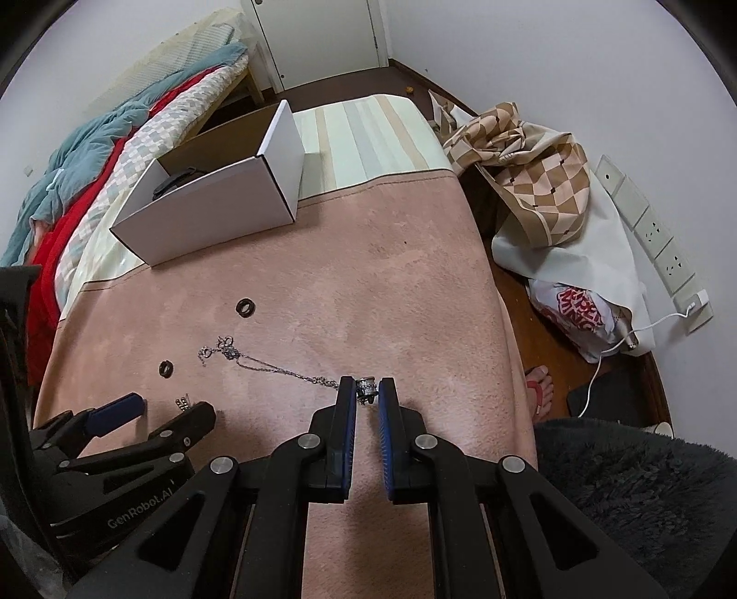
Q: How far is the spot at pixel 161,255 from the spot at pixel 390,340? Report lengths in inches.
A: A straight line from the spot at pixel 161,255 to the spot at pixel 390,340 would be 9.5 inches long.
Q: Range to the spot at pixel 440,155? Report lengths in inches.
A: In this image, the depth of the spot at pixel 440,155 is roughly 9.5 inches.
Q: Does the gap between the lens and the spot at pixel 161,255 exceed 7 inches?
A: Yes
Q: Assess if the spot at pixel 281,452 is at a larger distance from the camera than the spot at pixel 194,251.
A: No
Q: Pick the farther one: the spot at pixel 548,268 or the spot at pixel 390,340.
A: In terms of distance to the camera, between the spot at pixel 548,268 and the spot at pixel 390,340 the larger belongs to the spot at pixel 548,268.
Q: how far the spot at pixel 548,268 from the spot at pixel 281,452
Report lengths in inches.
A: Taking depth into account, the spot at pixel 548,268 and the spot at pixel 281,452 are 24.8 inches apart.
Q: Depth estimate for the spot at pixel 603,236, please. Report lengths in inches.
A: The camera sees the spot at pixel 603,236 at a depth of 17.8 inches.
